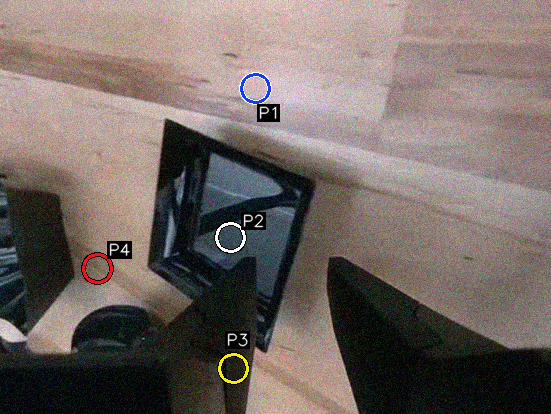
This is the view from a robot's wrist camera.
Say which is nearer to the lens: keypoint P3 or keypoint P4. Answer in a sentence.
Between keypoint P3 and keypoint P4, the lens is nearest to keypoint P3.
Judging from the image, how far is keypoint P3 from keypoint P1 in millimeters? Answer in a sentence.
The estimated distance from keypoint P1 to keypoint P3 is 90 mm.
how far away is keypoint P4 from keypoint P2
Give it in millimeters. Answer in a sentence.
From keypoint P2 to keypoint P4 it is 111 mm.
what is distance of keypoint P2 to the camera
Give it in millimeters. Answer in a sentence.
From where the picture was taken, keypoint P2 is about 135 mm away.
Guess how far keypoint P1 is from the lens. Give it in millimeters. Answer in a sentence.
Keypoint P1 sits 124 mm from the camera.
